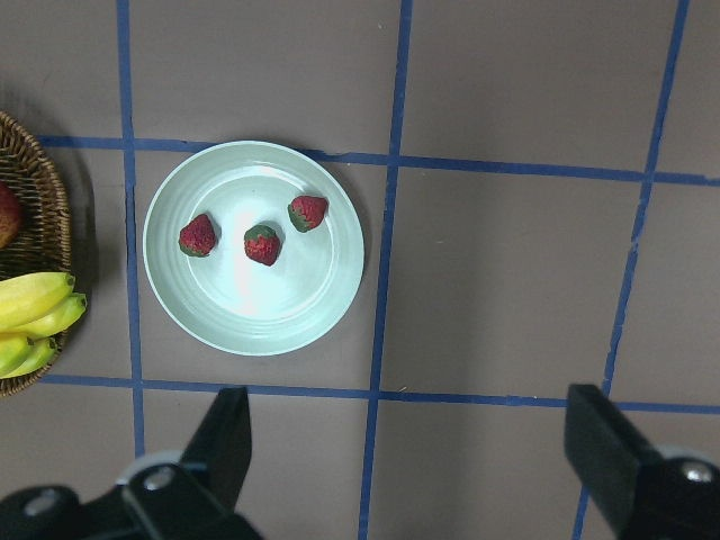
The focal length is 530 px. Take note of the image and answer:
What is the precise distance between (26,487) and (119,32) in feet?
1.531

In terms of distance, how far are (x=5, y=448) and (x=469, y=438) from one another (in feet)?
1.569

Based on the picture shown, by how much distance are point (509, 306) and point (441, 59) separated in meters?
0.238

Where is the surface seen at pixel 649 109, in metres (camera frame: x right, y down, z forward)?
(0.252, -0.142, 0.471)

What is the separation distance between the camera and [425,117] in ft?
1.532

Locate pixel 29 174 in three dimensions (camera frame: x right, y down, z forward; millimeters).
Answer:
(-296, -82, 458)

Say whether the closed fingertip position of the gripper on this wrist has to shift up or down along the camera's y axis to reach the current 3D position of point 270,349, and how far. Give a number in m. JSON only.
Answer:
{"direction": "down", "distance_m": 0.037}

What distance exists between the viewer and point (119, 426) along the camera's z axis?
534 mm

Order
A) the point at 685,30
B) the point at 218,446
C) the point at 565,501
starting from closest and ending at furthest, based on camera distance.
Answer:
the point at 218,446 < the point at 685,30 < the point at 565,501

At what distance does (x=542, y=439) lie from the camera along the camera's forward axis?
55.4 cm

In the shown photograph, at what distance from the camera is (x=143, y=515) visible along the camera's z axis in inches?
3.48

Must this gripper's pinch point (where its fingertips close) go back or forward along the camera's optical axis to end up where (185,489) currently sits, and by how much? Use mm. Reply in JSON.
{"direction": "back", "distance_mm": 63}

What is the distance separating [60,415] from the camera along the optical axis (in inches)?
20.80

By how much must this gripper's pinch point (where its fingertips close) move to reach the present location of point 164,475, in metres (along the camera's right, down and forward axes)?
(-0.050, 0.000, -0.060)

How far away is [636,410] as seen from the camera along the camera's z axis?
548mm

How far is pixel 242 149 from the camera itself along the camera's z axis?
17.61 inches

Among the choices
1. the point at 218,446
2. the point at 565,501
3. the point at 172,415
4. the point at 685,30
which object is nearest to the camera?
the point at 218,446

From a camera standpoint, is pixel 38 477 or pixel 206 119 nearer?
pixel 206 119

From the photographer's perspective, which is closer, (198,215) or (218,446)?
(218,446)

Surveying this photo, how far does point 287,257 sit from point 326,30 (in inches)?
7.87

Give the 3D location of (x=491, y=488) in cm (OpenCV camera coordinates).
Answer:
(13.2, 23.8, 56.7)

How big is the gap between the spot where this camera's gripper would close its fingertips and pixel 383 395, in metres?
0.386

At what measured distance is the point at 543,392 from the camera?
21.23 inches

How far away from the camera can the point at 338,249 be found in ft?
1.587

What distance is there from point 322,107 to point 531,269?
0.247 m

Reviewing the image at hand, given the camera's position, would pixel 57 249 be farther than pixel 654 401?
No

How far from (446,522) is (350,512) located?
0.347ft
